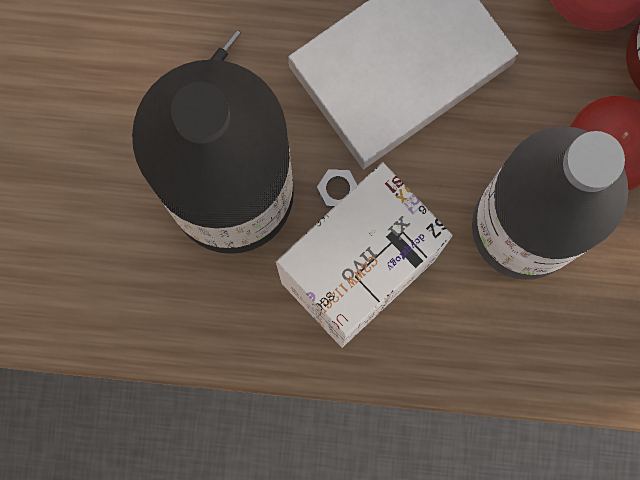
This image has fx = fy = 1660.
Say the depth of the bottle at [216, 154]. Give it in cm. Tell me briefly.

The camera is separated from the bottle at [216, 154] by 89.5cm.

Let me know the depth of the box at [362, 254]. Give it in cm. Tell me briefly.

Seen from the camera, the box at [362, 254] lies at a depth of 100.3cm.

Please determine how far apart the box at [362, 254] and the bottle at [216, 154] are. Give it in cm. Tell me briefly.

As the crow flies, the box at [362, 254] to the bottle at [216, 154] is 14.6cm.

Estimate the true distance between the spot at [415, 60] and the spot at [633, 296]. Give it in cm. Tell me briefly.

The distance separating the spot at [415, 60] and the spot at [633, 296] is roughly 22.5cm.

